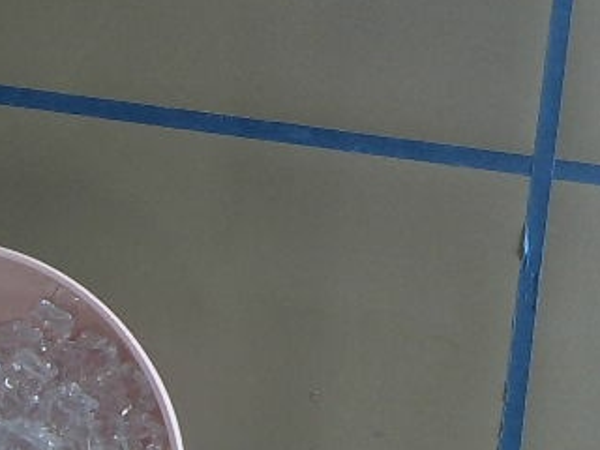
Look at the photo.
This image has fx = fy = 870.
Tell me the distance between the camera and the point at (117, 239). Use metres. About 0.435 m from the camera.
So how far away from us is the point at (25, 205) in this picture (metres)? Estimated at 0.441 m.
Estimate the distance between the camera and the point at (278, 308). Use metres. It's 0.425 m away.
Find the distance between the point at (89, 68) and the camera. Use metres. I'd estimate 0.447 m.
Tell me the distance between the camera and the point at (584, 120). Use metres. Roughly 0.426 m from the viewpoint.
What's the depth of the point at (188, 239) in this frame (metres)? Estimated at 0.433 m.
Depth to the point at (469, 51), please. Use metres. Depth: 0.435 m.
